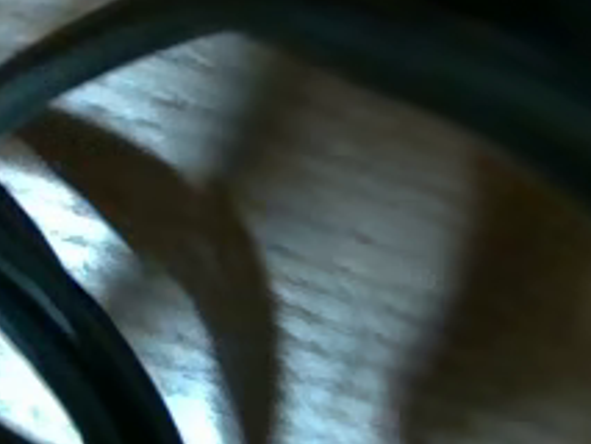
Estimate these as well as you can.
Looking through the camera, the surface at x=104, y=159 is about 10.0 centimeters away.
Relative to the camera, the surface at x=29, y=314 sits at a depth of 10.1 centimeters.
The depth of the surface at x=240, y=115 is 9.7 centimeters.
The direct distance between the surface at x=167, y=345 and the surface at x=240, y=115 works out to 3.0 centimeters.
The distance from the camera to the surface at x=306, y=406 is 10.8 centimeters.
